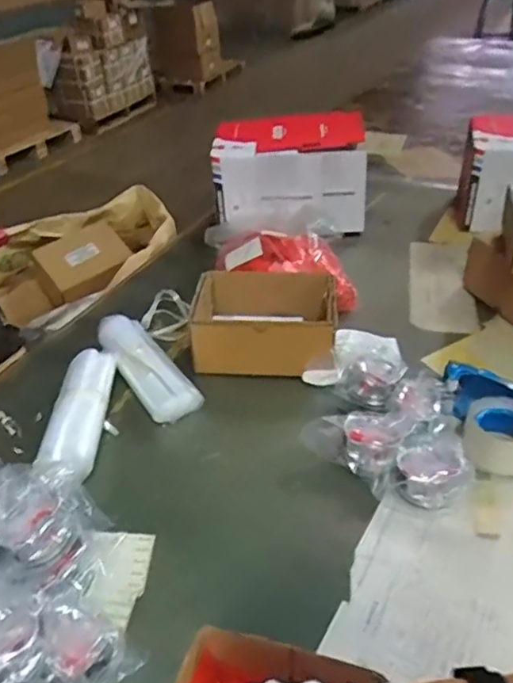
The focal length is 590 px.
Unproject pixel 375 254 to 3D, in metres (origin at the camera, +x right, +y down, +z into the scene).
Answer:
(0.230, -0.168, 1.146)

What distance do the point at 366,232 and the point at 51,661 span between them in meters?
0.894

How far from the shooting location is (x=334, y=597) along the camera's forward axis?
0.586m

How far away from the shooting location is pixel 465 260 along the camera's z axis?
103.1 cm

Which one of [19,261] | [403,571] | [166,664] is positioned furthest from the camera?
[19,261]

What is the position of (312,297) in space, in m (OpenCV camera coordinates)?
(0.086, -0.067, 0.905)

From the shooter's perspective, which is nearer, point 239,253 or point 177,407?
point 177,407

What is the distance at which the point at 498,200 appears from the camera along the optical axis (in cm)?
107.8

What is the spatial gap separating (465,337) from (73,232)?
95.1cm

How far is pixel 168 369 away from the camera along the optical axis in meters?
0.800

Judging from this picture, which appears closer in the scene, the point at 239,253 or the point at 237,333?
the point at 237,333

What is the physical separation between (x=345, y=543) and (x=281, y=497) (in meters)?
0.088

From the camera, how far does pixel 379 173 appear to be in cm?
133.9

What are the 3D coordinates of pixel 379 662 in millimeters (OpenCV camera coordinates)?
(109, 283, 519)

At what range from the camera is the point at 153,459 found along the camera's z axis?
726 mm

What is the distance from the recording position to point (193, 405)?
2.542ft

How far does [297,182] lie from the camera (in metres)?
1.096

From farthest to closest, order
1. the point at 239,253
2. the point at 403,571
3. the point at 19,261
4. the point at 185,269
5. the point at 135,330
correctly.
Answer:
the point at 19,261 > the point at 185,269 > the point at 239,253 > the point at 135,330 > the point at 403,571

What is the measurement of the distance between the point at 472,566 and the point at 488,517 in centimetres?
6.2

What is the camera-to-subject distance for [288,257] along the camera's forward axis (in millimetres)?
949

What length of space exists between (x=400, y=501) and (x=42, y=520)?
0.377 m

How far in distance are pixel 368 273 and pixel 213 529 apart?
0.646 meters

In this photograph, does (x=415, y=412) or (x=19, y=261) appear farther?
(x=19, y=261)
